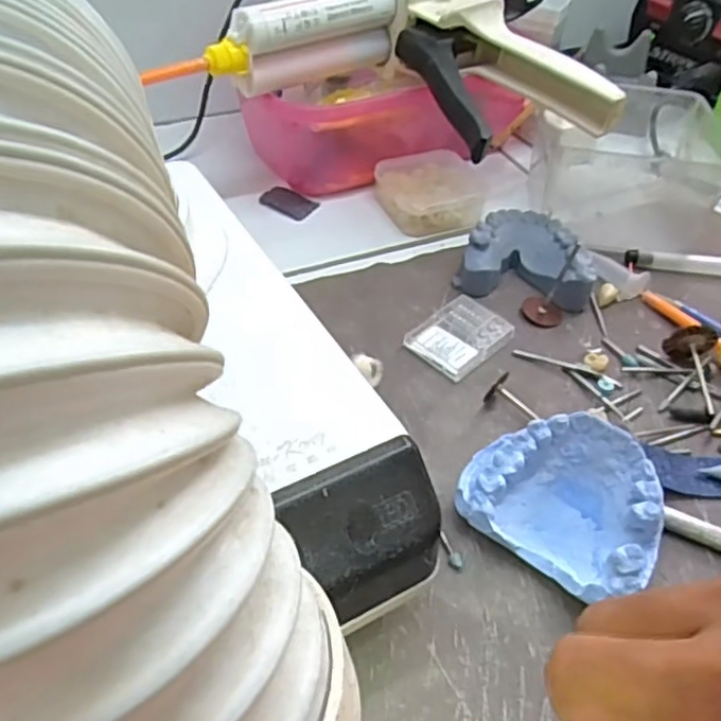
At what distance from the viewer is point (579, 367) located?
1.048 feet

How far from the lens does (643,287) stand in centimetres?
36.0

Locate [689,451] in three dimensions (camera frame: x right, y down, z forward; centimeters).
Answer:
(14.0, 3.8, 29.1)

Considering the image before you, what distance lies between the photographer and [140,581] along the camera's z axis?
7.0 cm

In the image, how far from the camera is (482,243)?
35.4 cm

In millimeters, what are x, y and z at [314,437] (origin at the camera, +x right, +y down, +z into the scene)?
(-14, 23, 202)

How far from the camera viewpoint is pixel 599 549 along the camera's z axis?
0.24 m

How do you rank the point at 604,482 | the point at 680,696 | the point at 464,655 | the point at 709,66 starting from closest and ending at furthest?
1. the point at 680,696
2. the point at 464,655
3. the point at 604,482
4. the point at 709,66

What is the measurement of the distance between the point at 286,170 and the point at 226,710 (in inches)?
14.81

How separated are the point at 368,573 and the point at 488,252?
0.686 ft

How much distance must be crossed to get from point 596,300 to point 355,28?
19.8 centimetres

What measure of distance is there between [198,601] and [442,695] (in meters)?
0.17

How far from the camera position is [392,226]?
404mm

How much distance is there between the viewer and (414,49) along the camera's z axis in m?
0.38

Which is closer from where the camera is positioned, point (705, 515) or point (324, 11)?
point (705, 515)

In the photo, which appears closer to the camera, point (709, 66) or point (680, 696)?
point (680, 696)

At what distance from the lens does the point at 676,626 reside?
0.15 metres

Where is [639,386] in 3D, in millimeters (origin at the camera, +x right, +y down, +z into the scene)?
(129, 12, 318)

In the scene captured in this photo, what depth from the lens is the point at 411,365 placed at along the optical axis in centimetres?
32.0

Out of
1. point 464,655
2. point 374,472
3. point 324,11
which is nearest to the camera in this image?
point 374,472

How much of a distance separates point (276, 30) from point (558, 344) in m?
0.21

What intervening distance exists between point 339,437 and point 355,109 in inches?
9.81

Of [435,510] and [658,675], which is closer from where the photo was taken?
[658,675]
